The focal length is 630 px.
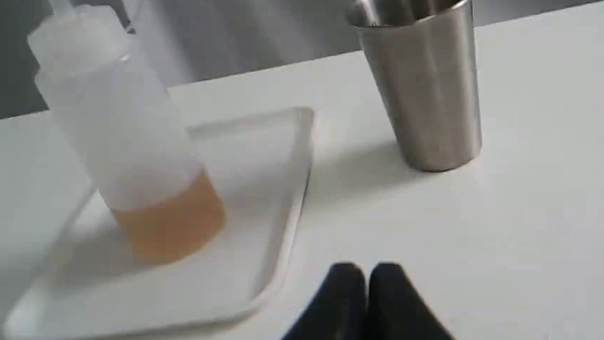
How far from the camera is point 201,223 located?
0.462 m

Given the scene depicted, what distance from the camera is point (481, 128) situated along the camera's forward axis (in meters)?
0.460

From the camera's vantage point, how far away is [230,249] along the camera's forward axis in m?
0.453

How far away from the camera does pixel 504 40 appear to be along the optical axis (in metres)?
0.615

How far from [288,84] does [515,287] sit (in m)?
0.395

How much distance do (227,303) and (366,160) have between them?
6.56 inches

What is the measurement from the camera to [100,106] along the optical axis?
403mm

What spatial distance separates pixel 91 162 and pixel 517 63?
1.224 ft

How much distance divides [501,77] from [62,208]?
403 millimetres

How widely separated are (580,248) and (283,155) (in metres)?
0.271

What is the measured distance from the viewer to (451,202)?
42.6cm

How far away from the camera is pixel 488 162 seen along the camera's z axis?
1.485 feet

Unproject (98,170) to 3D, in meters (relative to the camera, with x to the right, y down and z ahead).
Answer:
(-0.131, 0.001, 0.427)

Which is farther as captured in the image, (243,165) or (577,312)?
(243,165)

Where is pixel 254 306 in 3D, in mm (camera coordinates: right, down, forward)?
(-29, 83, 389)

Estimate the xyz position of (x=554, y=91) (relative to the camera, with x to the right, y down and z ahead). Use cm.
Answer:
(20.8, -6.5, 50.9)

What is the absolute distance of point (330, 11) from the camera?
1.023 metres

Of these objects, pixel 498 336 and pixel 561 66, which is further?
pixel 561 66

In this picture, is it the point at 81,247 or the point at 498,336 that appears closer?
the point at 498,336

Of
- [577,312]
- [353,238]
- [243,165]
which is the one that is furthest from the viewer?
[243,165]

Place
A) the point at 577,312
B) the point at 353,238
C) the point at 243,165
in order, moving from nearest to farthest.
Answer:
the point at 577,312, the point at 353,238, the point at 243,165

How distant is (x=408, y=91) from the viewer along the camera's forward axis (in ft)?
1.370

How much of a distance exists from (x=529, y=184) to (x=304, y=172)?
17.8 centimetres
